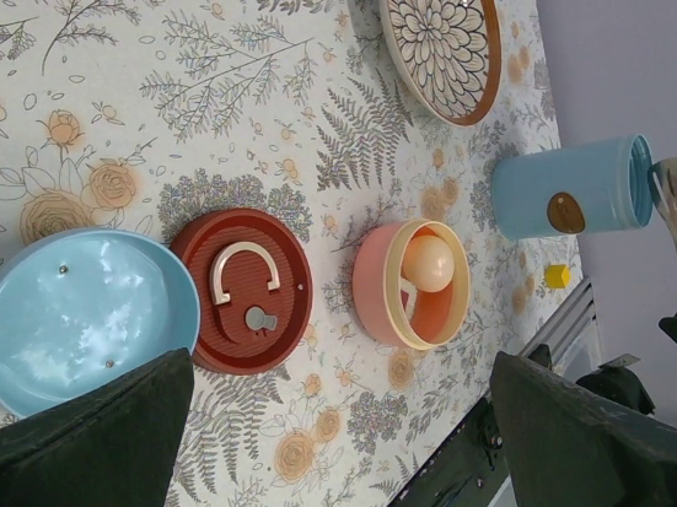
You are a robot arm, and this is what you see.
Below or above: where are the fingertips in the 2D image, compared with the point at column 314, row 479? The fingertips appear above the point at column 314, row 479 in the 2D image.
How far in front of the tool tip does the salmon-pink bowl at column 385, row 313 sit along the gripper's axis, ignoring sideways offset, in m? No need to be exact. Approx. 0.19m.
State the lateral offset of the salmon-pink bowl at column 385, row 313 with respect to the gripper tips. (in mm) My estimate is 31mm to the right.
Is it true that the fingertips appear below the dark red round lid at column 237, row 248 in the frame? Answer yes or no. Yes.
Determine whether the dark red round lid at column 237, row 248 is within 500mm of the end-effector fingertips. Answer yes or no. Yes
